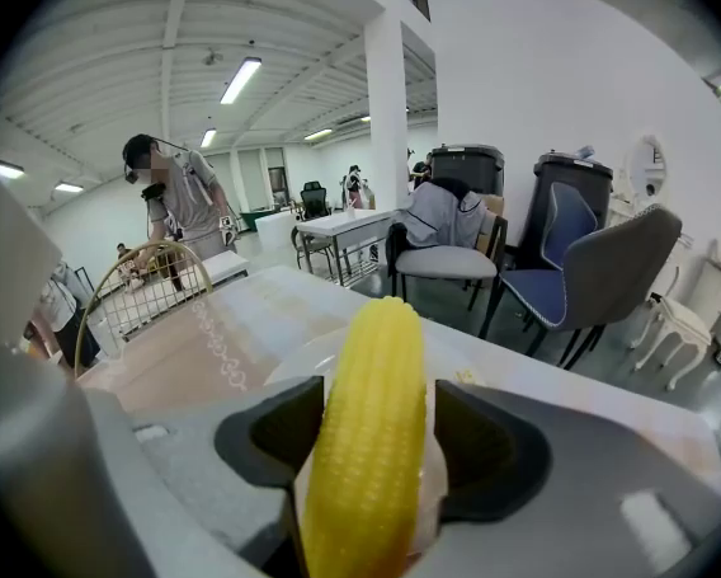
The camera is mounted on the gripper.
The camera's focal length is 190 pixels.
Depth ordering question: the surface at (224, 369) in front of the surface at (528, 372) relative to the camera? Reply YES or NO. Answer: NO
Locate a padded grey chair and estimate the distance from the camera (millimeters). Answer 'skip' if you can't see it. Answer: (453, 263), 745 mm
